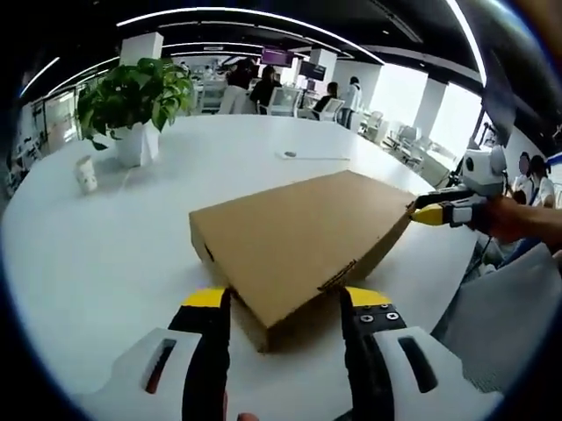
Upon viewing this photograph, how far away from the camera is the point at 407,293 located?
0.25m

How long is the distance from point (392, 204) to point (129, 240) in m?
0.41

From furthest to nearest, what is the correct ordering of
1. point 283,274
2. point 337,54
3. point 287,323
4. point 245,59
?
point 337,54 > point 245,59 > point 283,274 > point 287,323

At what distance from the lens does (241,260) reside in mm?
127

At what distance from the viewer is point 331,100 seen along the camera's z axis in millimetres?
2798

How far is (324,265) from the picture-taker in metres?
0.12

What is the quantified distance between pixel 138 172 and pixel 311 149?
58.5 cm

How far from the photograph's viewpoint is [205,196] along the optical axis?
355 millimetres

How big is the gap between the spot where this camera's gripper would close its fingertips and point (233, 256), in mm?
41

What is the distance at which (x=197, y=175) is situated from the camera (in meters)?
0.40

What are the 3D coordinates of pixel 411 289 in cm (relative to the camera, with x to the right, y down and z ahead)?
(22.5, 14.7, 26.0)

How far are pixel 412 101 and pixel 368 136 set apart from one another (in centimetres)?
180.8

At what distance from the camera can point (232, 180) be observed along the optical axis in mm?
416

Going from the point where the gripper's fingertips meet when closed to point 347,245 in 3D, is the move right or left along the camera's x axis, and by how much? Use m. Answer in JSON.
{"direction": "right", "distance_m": 0.051}

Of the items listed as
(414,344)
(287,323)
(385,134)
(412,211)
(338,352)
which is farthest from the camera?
(385,134)

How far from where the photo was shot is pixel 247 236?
150 mm

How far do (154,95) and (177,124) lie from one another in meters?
0.49

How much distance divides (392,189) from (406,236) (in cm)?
17.9

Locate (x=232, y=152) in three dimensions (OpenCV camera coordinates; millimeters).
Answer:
(-170, -176, 534)

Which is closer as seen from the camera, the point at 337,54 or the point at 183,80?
the point at 183,80

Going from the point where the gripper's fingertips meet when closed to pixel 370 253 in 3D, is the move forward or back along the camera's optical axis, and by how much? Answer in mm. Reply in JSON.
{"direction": "forward", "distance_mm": 23}

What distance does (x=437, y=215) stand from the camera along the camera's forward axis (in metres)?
0.19

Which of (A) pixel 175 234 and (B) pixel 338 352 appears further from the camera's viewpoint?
(A) pixel 175 234

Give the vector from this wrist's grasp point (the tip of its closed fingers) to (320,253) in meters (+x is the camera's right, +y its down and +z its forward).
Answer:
(0.027, -0.018, 0.009)

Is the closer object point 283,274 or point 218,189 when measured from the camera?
point 283,274

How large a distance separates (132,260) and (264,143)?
1.817 ft

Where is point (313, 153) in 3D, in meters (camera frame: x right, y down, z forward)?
(0.092, -0.204, 0.647)
